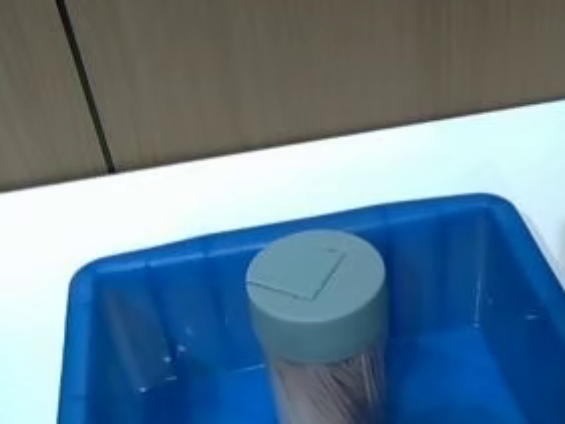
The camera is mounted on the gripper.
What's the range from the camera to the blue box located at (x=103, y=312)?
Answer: approx. 30.5 cm
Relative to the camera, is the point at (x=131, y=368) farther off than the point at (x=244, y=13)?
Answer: no
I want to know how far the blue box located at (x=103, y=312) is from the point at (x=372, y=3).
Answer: approx. 25.5 cm
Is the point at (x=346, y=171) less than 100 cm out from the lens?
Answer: yes
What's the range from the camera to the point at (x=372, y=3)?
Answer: approx. 46.4 cm
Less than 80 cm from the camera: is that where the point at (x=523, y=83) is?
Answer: yes
